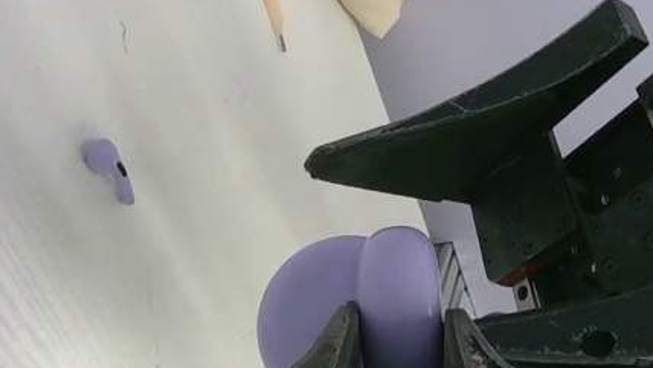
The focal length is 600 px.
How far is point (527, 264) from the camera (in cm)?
22.6
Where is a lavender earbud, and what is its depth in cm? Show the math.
Pixel: (102, 158)
Edge pixels: (93, 140), (124, 203)
Size in the image = sqrt((124 - 93)**2 + (203 - 140)**2) = 70 px
Actual size ~ 3.2 cm
Depth = focal length * actual size / size in the image = 600 * 3.2 / 70 = 27.4 cm
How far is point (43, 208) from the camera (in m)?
0.242
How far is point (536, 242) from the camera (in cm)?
22.2
